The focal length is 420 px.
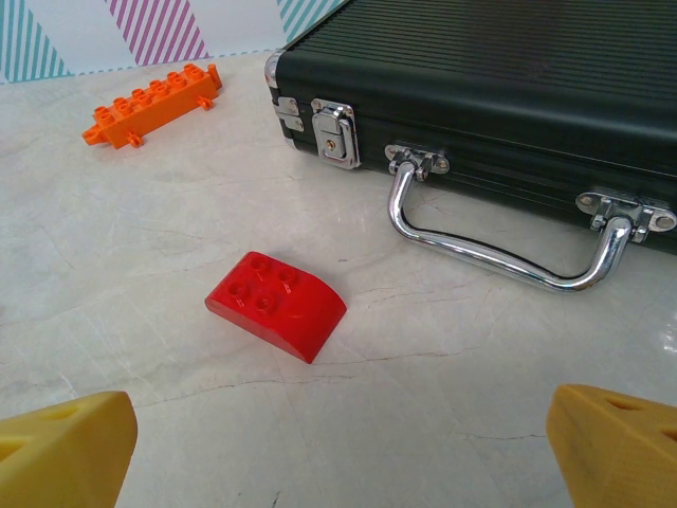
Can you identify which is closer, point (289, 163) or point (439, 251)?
point (439, 251)

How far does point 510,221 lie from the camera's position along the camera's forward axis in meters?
0.21

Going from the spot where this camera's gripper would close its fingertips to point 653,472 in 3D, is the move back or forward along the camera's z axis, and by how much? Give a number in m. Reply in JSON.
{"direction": "back", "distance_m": 0.029}

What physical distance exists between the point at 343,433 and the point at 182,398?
2.88 inches

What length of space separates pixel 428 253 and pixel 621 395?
13.1 cm

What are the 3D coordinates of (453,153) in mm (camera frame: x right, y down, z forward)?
(58, -49, 202)

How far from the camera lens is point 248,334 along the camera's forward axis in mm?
197

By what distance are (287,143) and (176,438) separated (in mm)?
200

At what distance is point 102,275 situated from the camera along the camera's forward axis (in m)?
0.24

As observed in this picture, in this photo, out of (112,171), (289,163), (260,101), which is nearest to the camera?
(289,163)

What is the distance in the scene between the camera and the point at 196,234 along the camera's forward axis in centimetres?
24.9

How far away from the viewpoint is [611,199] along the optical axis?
17.0 cm

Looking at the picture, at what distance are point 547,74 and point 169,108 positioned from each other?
27.9 centimetres

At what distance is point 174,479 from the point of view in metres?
0.16

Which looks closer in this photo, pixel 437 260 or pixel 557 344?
pixel 557 344

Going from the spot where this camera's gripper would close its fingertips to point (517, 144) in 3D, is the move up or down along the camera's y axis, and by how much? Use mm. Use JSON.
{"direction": "up", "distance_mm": 84}

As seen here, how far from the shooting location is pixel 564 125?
0.539 ft

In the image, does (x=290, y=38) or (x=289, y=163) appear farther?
(x=290, y=38)

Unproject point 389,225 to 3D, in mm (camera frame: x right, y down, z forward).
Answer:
(31, -16, 226)

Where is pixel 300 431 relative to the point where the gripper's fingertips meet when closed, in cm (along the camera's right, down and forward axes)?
(-1.4, 3.4, 7.1)

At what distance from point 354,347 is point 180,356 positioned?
83 millimetres

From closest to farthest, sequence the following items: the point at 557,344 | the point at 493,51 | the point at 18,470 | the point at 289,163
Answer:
the point at 18,470, the point at 557,344, the point at 493,51, the point at 289,163

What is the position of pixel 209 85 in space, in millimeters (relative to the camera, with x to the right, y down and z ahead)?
(-104, -143, 347)

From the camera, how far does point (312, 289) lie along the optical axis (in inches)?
7.28

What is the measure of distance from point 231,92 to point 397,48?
0.625 feet

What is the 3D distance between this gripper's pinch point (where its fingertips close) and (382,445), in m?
0.07

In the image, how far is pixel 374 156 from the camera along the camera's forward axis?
0.771 ft
